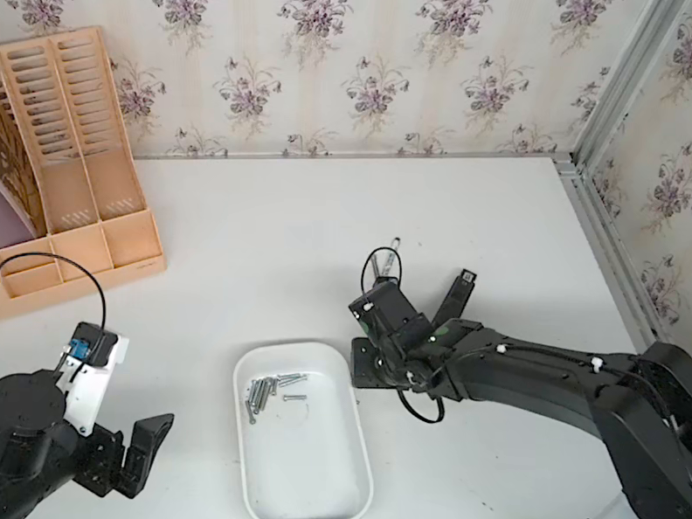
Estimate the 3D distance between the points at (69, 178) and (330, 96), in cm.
50.6
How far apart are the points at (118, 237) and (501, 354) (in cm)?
63.8
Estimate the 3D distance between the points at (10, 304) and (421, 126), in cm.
79.8
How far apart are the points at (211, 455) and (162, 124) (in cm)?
61.8
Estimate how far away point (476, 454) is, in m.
0.872
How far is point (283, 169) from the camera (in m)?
1.259
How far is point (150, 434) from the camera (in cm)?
56.5
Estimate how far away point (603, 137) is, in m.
1.217
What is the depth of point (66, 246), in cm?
100.9
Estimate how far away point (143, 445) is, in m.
0.570
